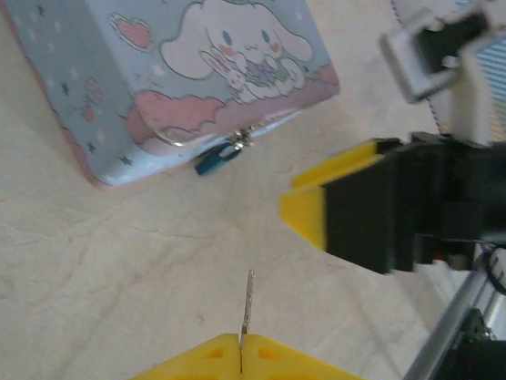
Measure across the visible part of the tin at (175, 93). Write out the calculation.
True span: about 18.2 cm
Opposite edges: (44, 93), (338, 93)
Apparent span = 338 - 44 = 294 px
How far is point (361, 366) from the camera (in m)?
0.319
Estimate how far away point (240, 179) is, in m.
0.275
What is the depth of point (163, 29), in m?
0.158
